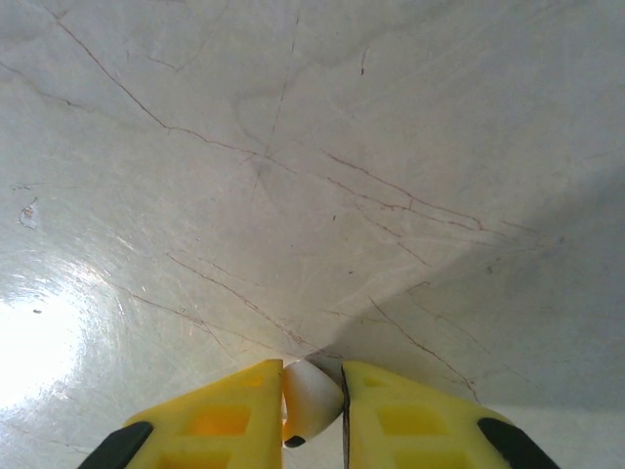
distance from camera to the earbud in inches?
3.4in.

